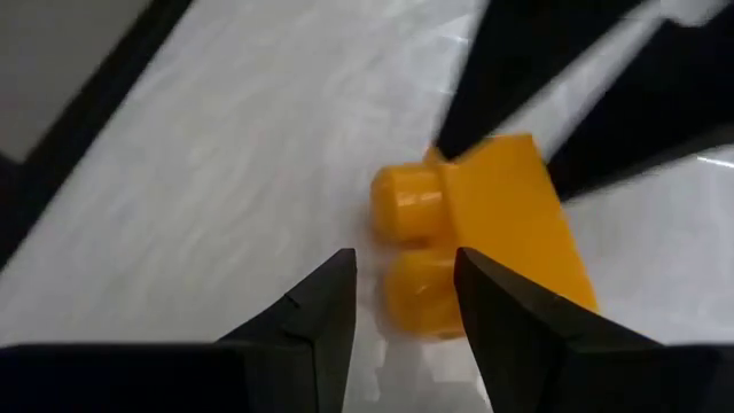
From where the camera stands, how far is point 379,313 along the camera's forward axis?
122 mm

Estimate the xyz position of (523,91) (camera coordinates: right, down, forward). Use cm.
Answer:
(3.5, -2.7, 8.4)

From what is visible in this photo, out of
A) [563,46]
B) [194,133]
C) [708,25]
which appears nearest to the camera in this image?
[563,46]

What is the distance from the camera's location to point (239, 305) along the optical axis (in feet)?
0.381

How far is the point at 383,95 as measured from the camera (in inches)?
6.23

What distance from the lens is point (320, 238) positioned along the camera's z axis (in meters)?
0.129

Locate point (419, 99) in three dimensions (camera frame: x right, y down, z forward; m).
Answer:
(0.022, -0.047, 0.161)

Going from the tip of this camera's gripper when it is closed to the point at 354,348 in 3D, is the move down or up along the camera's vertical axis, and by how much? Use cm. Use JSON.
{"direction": "down", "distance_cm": 2.6}

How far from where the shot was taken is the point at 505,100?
0.087 m

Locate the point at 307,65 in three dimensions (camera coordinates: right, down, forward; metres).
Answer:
(-0.026, -0.061, 0.159)

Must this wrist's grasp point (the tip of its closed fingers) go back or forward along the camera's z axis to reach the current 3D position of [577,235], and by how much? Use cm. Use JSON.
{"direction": "forward", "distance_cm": 3.6}

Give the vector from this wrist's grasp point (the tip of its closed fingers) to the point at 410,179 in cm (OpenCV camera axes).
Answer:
(0.2, -2.7, 0.7)

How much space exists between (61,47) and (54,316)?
0.105 meters

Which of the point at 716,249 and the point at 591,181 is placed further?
the point at 716,249

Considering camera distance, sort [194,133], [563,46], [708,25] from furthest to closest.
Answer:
[194,133], [708,25], [563,46]

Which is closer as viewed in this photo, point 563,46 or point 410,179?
point 563,46

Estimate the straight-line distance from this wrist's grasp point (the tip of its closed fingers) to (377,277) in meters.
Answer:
0.020

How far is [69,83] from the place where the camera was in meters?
0.138

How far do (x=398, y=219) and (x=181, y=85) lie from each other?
0.103 m

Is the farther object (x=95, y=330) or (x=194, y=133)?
(x=194, y=133)

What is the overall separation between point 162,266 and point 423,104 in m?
0.117

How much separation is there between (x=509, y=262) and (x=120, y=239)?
0.121 metres

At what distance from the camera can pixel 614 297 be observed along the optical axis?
13.7 centimetres

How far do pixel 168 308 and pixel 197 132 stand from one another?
6.4cm

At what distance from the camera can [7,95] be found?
132 mm

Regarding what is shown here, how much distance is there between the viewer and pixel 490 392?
0.084 meters

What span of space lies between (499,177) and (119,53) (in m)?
0.153
